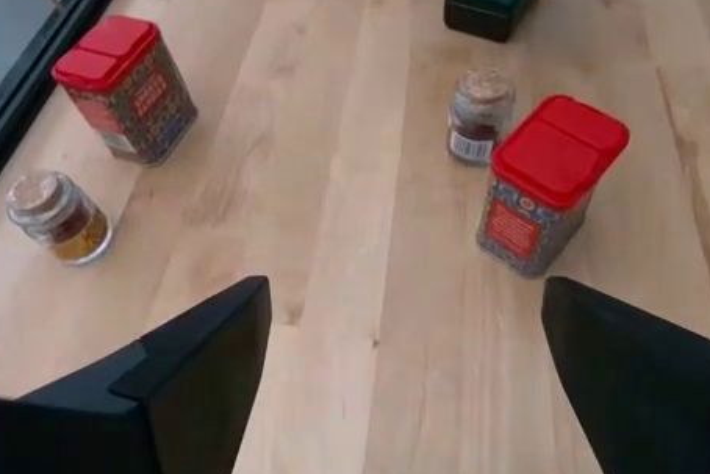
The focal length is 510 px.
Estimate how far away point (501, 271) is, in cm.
30.3
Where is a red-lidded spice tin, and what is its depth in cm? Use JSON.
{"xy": [562, 149], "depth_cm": 24.7}
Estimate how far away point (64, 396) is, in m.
0.058
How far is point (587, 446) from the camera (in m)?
0.248
